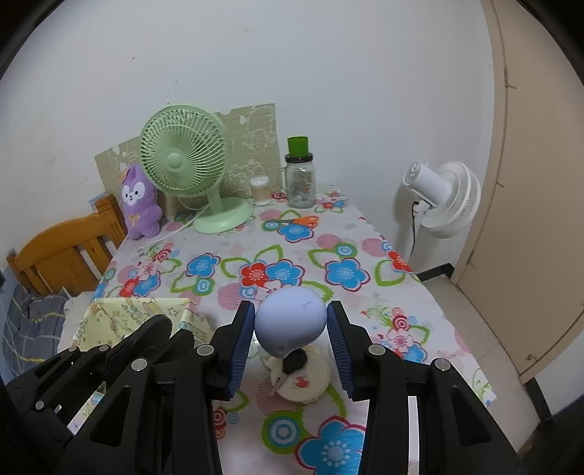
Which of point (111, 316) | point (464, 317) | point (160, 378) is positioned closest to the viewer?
point (160, 378)

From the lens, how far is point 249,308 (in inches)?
4.40

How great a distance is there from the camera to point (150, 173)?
1.367 feet

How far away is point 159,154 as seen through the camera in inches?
14.36

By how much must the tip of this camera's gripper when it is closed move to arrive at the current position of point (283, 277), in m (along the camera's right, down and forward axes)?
(-0.013, 0.012, 0.267)

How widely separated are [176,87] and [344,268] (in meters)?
0.629

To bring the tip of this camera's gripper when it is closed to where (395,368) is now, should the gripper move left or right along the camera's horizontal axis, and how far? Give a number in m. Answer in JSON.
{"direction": "right", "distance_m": 0.036}

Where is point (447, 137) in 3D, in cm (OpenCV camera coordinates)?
(64.8, -46.6, 66.9)

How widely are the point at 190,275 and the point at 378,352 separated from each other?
16.33 inches

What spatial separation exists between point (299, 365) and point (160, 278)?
0.344 metres

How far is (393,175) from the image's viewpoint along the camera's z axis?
741 millimetres

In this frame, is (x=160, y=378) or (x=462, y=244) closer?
(x=160, y=378)

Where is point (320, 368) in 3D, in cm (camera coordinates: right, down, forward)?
(3.8, 14.6, 25.0)

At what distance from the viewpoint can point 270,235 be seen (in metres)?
0.504

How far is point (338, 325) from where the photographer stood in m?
0.096

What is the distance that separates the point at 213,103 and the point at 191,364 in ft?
2.097

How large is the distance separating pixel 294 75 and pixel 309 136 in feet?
0.647

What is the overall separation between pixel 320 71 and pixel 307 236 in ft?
1.599

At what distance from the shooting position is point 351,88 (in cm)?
53.4

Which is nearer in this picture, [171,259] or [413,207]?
[171,259]

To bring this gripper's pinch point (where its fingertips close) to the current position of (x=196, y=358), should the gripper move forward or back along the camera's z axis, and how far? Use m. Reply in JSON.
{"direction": "back", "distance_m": 0.059}

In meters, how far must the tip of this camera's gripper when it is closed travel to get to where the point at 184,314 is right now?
0.158

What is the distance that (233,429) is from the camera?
197mm

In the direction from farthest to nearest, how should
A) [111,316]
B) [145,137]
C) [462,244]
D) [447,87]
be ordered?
[462,244], [447,87], [145,137], [111,316]

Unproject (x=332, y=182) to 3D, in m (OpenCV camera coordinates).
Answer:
(0.141, -0.225, 0.718)

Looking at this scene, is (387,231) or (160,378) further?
(387,231)

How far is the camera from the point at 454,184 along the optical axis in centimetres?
56.9
